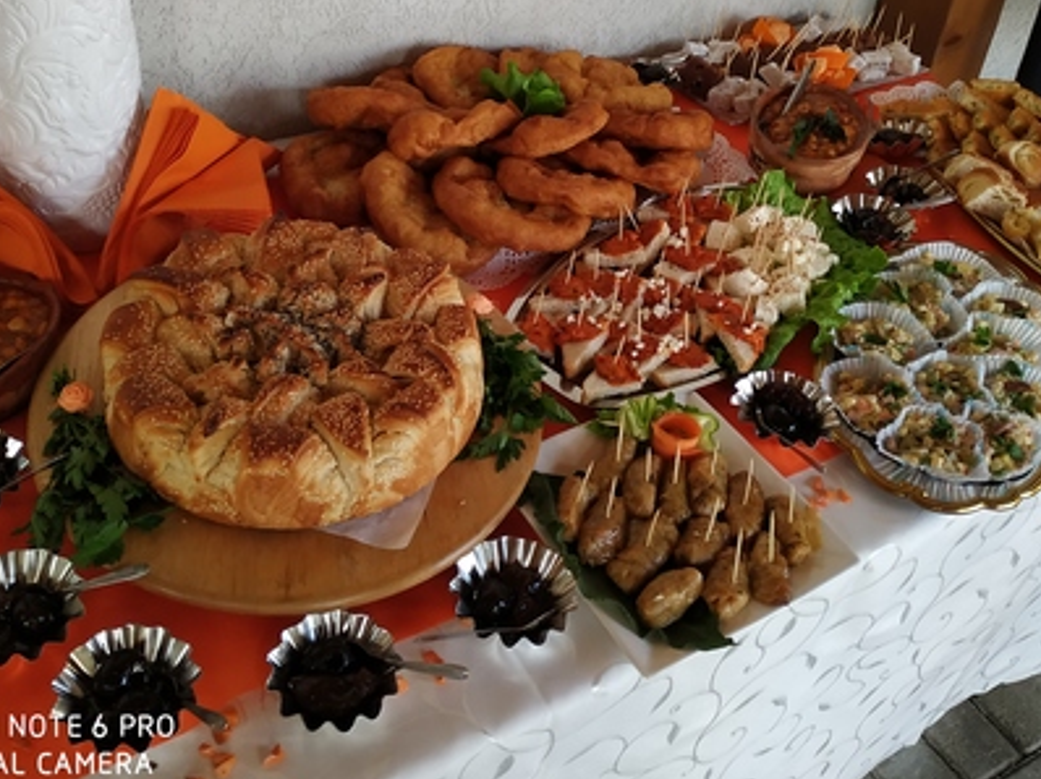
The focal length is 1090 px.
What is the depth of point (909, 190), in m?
1.213
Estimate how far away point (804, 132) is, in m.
1.222
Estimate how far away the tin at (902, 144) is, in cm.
131.9
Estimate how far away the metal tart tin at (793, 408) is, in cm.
84.6
